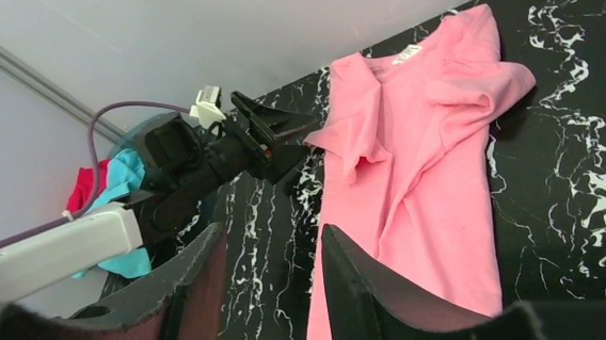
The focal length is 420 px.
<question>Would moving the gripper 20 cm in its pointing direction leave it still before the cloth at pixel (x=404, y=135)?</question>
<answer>Yep</answer>
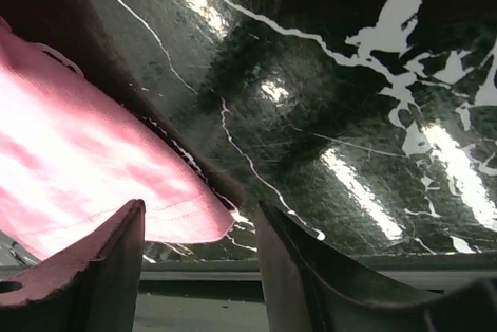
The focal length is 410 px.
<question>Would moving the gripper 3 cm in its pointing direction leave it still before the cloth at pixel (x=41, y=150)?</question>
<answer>Yep</answer>
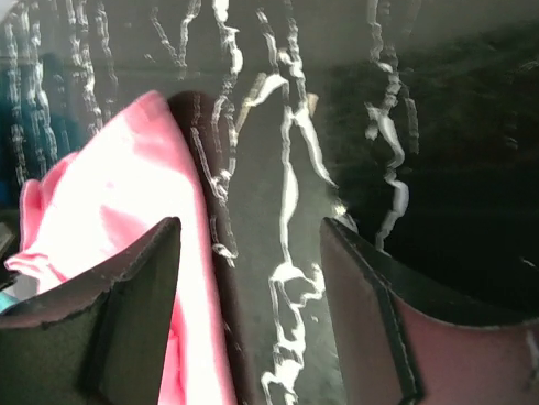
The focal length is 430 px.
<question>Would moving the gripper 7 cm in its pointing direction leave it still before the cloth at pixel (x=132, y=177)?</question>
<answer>Nope</answer>
